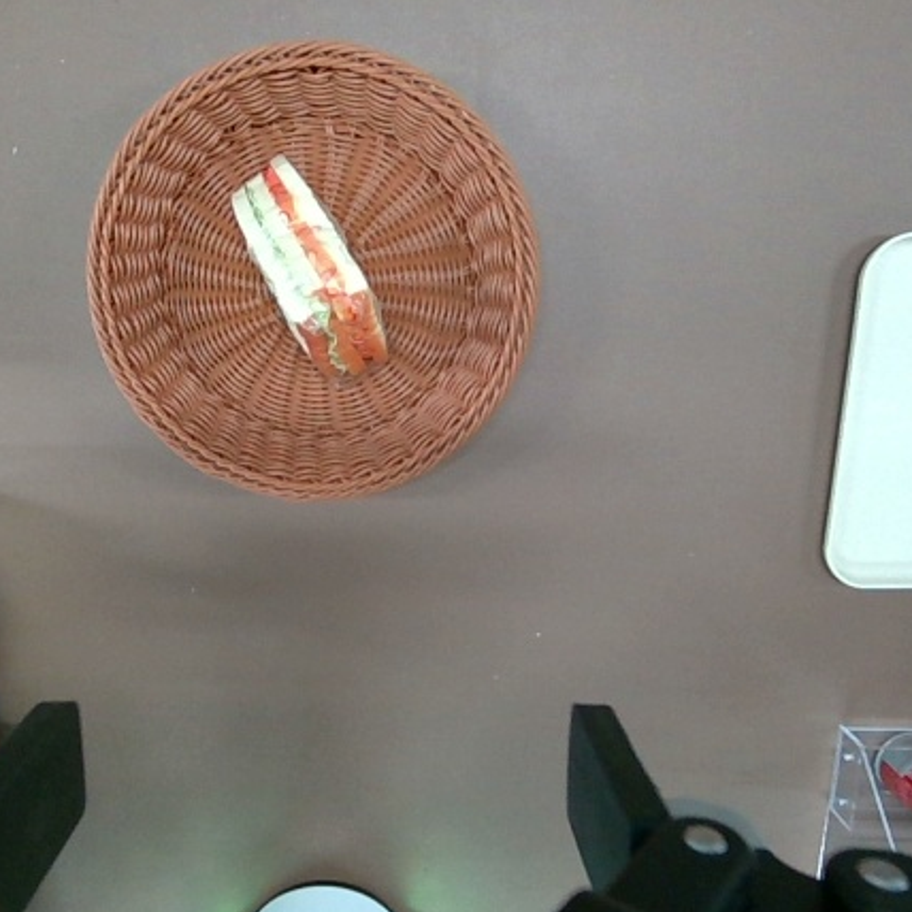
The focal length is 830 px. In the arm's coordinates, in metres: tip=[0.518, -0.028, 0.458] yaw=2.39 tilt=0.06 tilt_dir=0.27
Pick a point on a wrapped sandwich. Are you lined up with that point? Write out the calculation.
Wrapped sandwich: pixel (307, 265)
Going straight down, the gripper lands at: (391, 394)
Gap right in the picture ~ -0.045 m
Gap up in the picture ~ 0.091 m
Picture right, in the arm's axes = (cos(yaw), sin(yaw)) = (cos(2.39), sin(2.39)) = (-0.731, 0.683)
Picture up, in the arm's axes = (-sin(yaw), cos(yaw)) = (-0.683, -0.731)
Move = gap right * picture right + gap up * picture up = -0.045 * (-0.731, 0.683) + 0.091 * (-0.683, -0.731) = (-0.029, -0.097) m
New position = tip + move = (0.518, -0.028) + (-0.029, -0.097) = (0.489, -0.125) m
Distance to move = sqrt((-0.029)**2 + (-0.097)**2) = 0.101 m
Lined up (within 0.02 m)? 0.101 >= 0.02, so no
